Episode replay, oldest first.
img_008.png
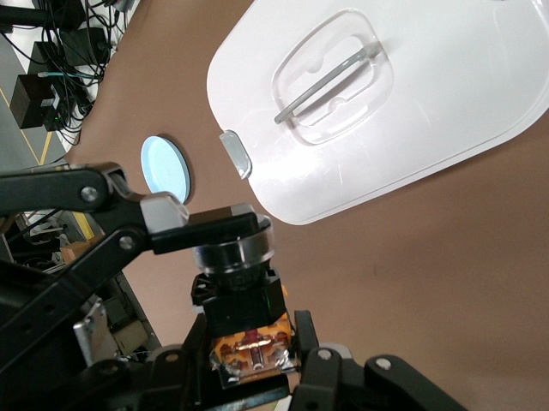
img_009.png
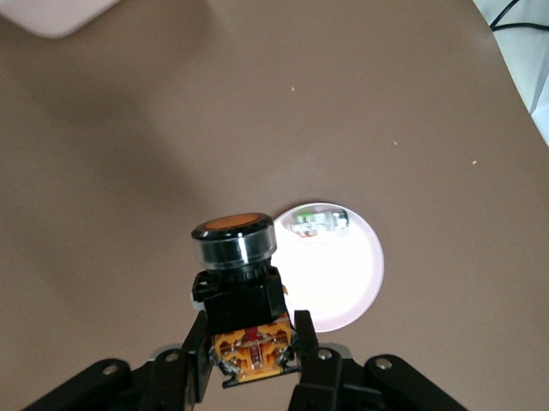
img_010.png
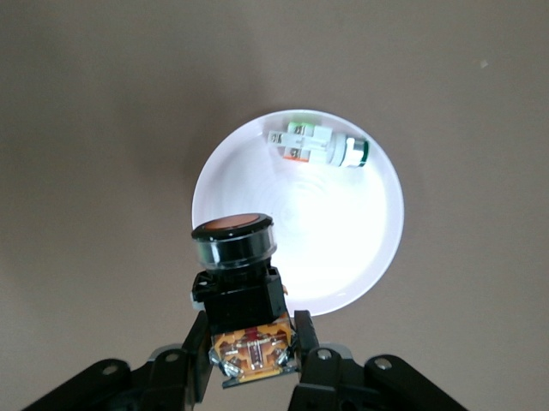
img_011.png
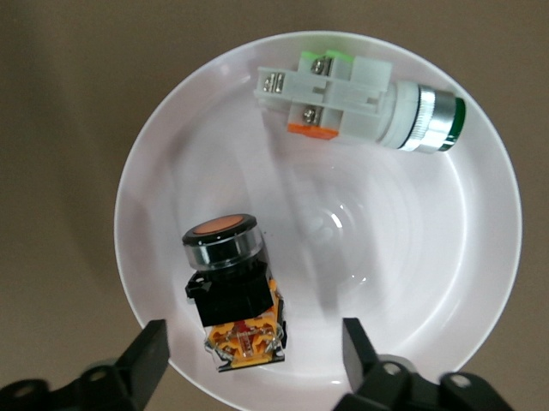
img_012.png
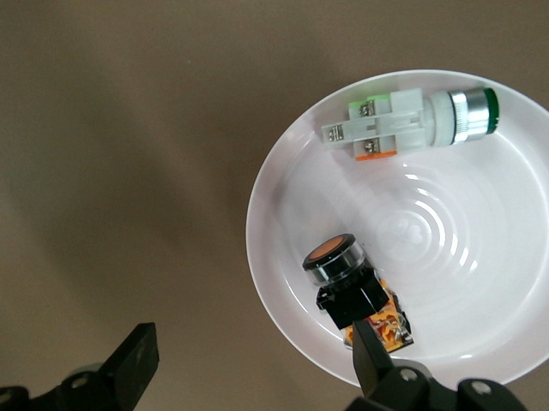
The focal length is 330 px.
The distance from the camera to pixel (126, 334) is 257 mm.
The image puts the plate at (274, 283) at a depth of 213 mm.
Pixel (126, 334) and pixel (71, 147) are 148 mm apart.
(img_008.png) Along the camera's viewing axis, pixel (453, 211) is 430 mm out.
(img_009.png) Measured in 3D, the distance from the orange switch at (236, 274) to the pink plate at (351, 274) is 378 mm.
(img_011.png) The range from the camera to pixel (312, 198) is 165 mm.
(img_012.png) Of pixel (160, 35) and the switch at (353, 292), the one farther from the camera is pixel (160, 35).
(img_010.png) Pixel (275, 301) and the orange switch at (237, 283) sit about 17 mm from each other.
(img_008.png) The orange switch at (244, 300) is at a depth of 137 mm.
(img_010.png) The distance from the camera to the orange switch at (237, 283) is 138 mm.
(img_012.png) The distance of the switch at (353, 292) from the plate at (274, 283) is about 53 mm.
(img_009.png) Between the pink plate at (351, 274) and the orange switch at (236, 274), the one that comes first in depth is the orange switch.
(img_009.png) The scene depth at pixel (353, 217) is 466 mm.
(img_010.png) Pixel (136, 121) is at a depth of 292 mm.
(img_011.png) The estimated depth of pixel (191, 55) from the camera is 158 mm.
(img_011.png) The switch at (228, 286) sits 146 mm from the camera.
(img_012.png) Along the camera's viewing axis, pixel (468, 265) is 192 mm out.
